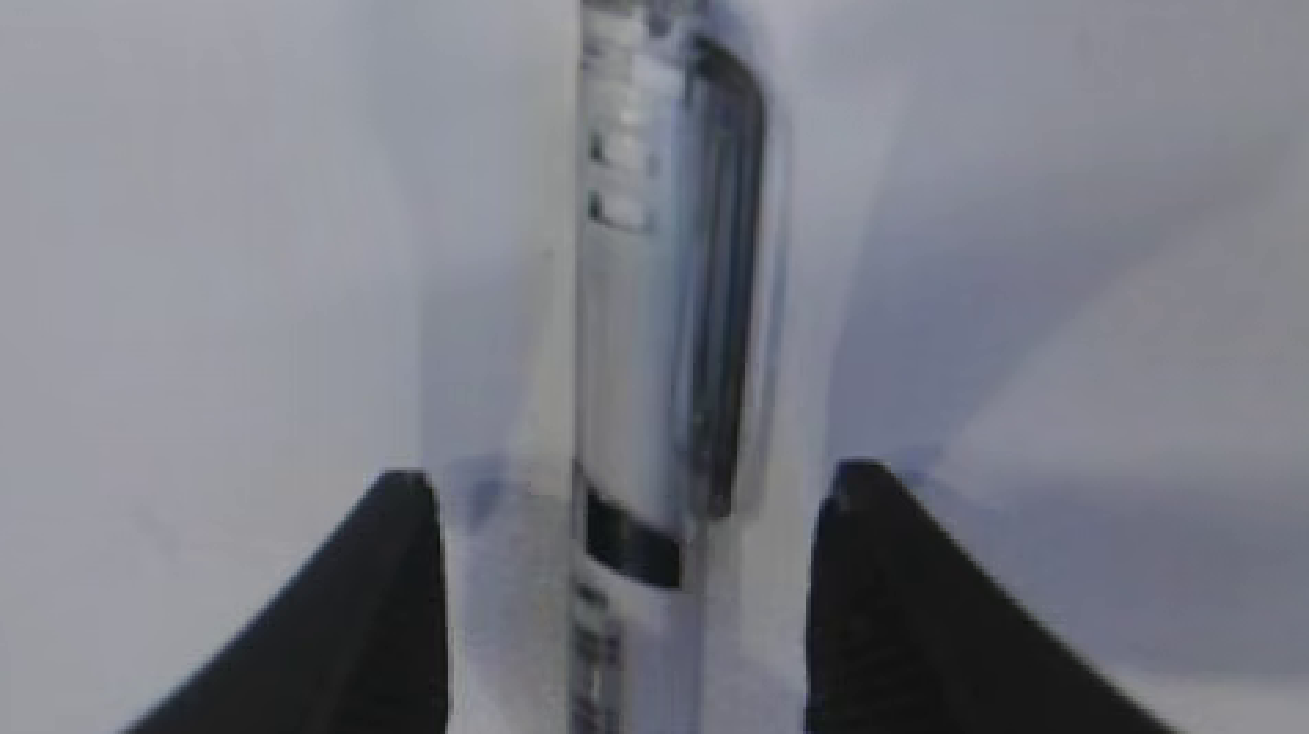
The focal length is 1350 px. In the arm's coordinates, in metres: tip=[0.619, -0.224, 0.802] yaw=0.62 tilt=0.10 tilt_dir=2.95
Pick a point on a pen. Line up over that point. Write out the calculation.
Pen: at (655, 413)
Spot straight below the gripper: (620, 504)
Gap right in the picture ≈ 0.003 m
Gap up in the picture ≈ 0.010 m
Picture right, in the arm's axes = (cos(yaw), sin(yaw)) = (cos(0.62), sin(0.62)) = (0.814, 0.581)
Picture up, in the arm's axes = (-sin(yaw), cos(yaw)) = (-0.581, 0.814)
Move = gap right · picture right + gap up · picture up = 0.003 · (0.814, 0.581) + 0.010 · (-0.581, 0.814) = (-0.003, 0.010) m
Target = tip + move = (0.619, -0.224) + (-0.003, 0.010) = (0.616, -0.214) m
Length of the move = √((-0.003)² + 0.010²) = 0.010 m
Lined up before moving (within 0.02 m)? 0.010 < 0.02, so yes
